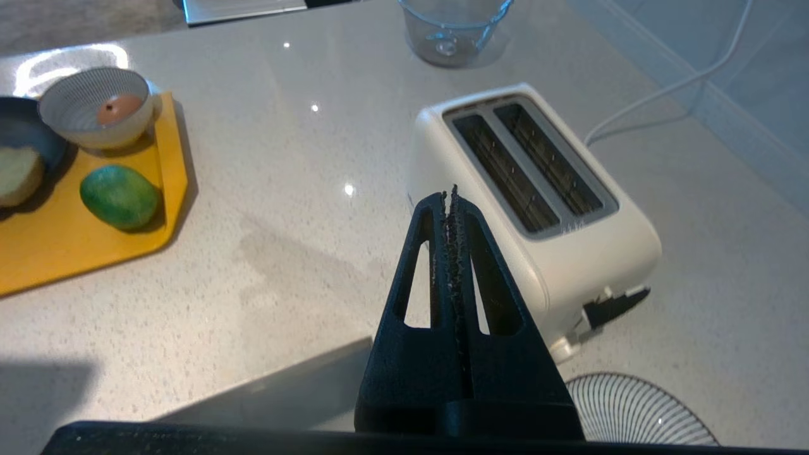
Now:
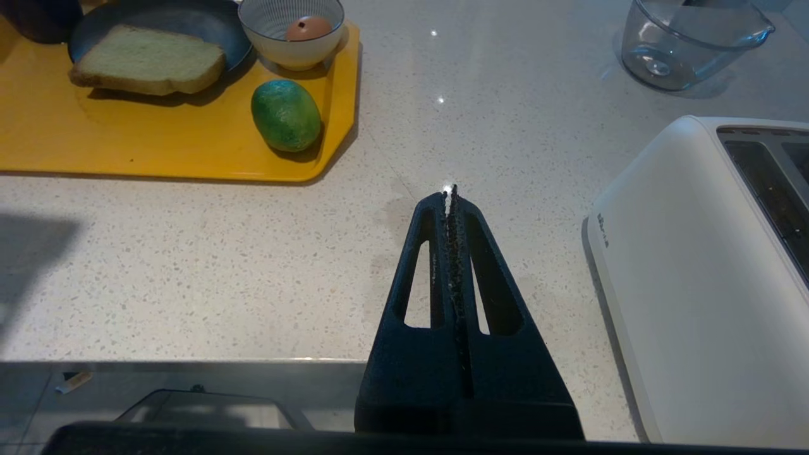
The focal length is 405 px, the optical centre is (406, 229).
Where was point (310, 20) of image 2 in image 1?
[117, 100]
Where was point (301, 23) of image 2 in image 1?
[108, 105]
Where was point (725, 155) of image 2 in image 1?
[452, 133]
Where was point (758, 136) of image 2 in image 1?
[476, 109]
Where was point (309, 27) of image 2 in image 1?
[118, 106]
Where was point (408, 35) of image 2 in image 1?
[222, 82]
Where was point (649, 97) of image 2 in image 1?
[444, 77]
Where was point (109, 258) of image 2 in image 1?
out of view
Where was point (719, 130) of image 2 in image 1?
[445, 114]
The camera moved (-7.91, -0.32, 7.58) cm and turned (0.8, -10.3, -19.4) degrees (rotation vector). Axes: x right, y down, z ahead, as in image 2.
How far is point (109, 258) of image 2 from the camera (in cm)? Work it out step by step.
Match in image 1: out of view, so can't triangulate
Estimated depth ≈ 34.1 cm
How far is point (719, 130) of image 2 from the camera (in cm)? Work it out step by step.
Match in image 1: (445, 114)
Lens distortion: small
Corrected for the turn = (445, 114) rotated by (-0.8, 10.3, 19.4) degrees = (556, 148)
Shift in x = 556 - 719 = -163 px
Pixels from centre = 556 - 406 = 150 px
Depth = (focal length · move right - pixels from centre · move ahead) / shift = (405 · (-7.91) - 150 · 7.58) / (-163) = (-3203.55 - 1137) / (-163) = -4340.55 / (-163) = 26.6 cm
